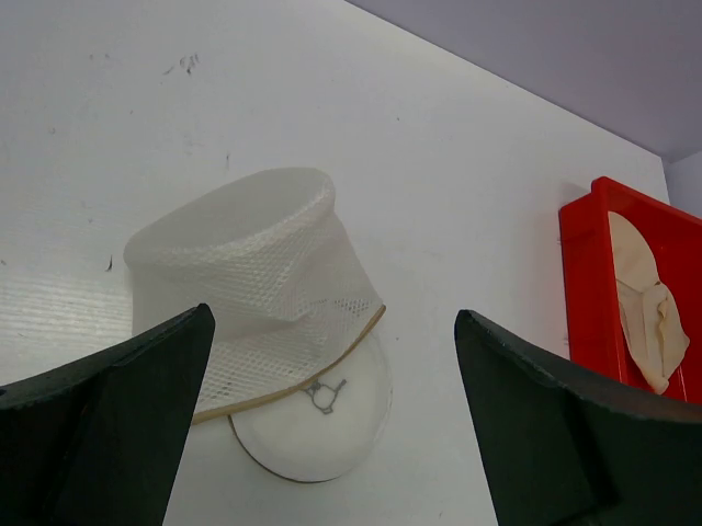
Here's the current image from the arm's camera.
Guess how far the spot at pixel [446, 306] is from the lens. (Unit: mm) Close to 494 mm.
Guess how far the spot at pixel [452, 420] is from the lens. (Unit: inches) Approximately 18.2 in.
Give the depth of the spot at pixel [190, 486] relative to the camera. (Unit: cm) Roughly 33.5 cm.
